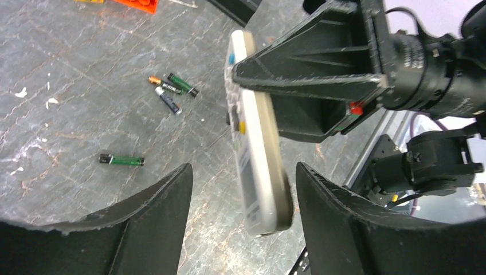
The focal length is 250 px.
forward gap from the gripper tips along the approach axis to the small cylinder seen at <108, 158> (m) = 0.06
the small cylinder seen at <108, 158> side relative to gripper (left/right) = left
